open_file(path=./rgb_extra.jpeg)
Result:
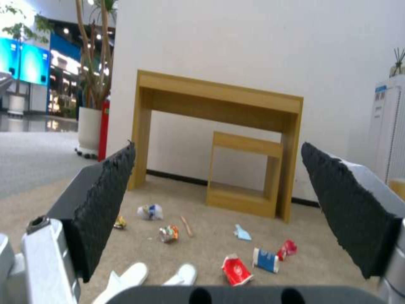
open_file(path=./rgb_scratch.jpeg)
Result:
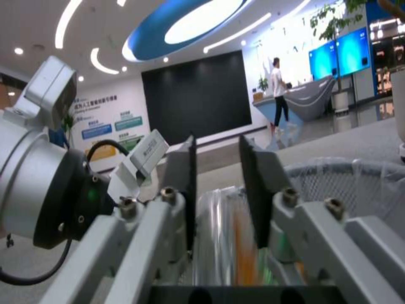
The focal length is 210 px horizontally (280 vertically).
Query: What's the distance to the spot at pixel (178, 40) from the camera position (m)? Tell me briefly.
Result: The spot at pixel (178, 40) sits about 5.97 m away.
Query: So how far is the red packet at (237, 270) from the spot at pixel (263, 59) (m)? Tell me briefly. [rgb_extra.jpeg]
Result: Roughly 1.75 m in a straight line.
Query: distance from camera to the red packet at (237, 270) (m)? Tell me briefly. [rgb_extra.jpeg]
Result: The red packet at (237, 270) sits about 0.85 m away.
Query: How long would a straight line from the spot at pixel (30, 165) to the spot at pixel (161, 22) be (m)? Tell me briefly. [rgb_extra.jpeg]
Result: That's roughly 1.61 m.
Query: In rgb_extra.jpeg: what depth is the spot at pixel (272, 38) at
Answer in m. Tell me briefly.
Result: About 2.12 m from the camera.
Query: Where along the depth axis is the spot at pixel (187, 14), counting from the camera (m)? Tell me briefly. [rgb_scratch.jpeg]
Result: The spot at pixel (187, 14) sits about 5.02 m away.
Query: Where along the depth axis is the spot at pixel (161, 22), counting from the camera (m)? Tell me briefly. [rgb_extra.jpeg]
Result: About 2.16 m from the camera.
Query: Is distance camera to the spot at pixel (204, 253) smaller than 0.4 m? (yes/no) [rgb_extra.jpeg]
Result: No.
